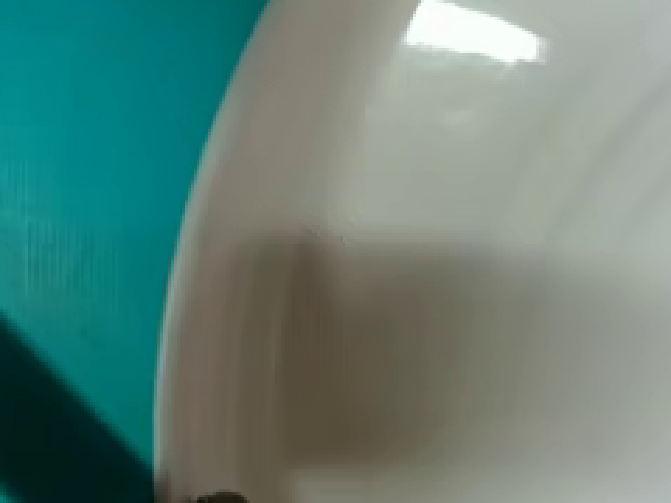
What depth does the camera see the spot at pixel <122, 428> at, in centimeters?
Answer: 13.8 cm.
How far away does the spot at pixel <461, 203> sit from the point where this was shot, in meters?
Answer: The spot at pixel <461, 203> sits about 0.106 m away.
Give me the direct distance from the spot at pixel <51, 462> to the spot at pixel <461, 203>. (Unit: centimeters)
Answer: It comes to 7.1 cm.
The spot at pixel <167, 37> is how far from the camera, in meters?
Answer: I'd say 0.116 m.
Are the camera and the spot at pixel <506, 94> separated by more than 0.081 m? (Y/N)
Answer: Y.
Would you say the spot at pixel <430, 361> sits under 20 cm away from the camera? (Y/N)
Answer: Y.
